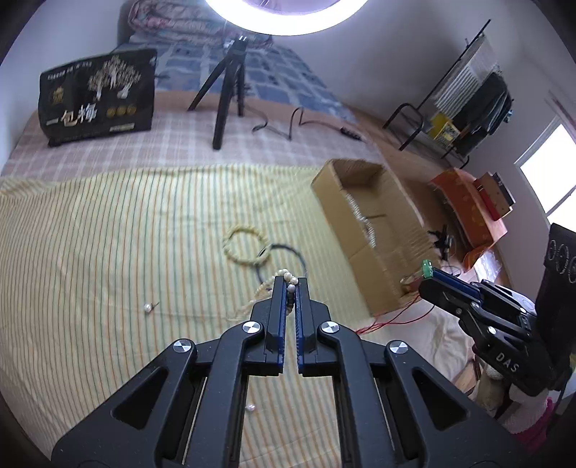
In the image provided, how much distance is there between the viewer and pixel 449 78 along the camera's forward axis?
1171 millimetres

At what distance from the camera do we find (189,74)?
49.4 centimetres

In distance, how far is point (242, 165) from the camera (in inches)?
13.53

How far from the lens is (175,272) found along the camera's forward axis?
226 mm

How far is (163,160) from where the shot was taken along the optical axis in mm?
296

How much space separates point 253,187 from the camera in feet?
1.103

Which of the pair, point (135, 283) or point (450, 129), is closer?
point (135, 283)

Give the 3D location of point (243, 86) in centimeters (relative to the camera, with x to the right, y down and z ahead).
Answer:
(-8.8, -27.1, 35.9)

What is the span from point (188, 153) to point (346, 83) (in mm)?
1813

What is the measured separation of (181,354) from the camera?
0.061 m

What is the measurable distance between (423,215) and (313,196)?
3.964 feet

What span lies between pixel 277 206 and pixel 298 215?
0.036m

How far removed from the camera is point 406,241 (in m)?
0.404

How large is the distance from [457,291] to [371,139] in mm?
643

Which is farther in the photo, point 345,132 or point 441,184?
point 441,184

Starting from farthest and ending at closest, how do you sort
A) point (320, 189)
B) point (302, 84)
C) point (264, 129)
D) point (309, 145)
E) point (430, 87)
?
point (430, 87), point (302, 84), point (309, 145), point (264, 129), point (320, 189)

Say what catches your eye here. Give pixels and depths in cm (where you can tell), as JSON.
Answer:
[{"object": "pearl necklace", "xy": [287, 276]}, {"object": "striped cloth", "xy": [107, 230], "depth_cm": 20.7}]

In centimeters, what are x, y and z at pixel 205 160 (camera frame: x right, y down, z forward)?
(-13.5, -10.7, 32.9)
